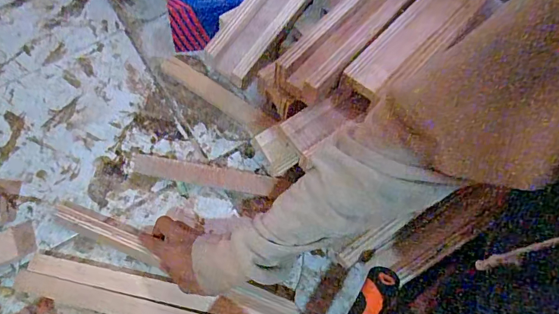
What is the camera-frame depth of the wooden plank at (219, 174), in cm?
57.4
